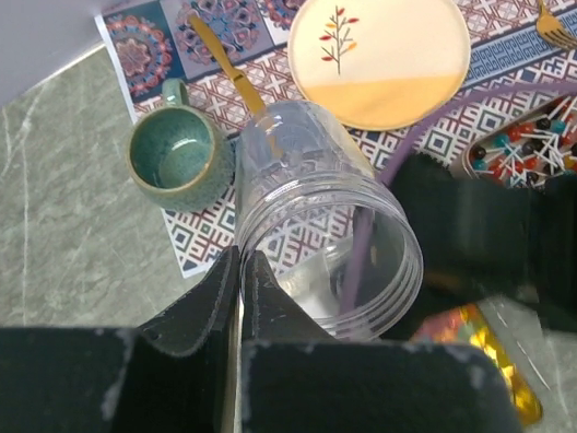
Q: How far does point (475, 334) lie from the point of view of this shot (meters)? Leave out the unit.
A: 0.424
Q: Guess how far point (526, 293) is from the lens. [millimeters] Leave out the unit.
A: 208
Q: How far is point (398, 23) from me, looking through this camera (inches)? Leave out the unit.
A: 19.9
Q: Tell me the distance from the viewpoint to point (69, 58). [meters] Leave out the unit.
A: 0.536
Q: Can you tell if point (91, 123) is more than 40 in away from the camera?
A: No.
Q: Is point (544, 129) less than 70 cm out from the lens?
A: Yes.
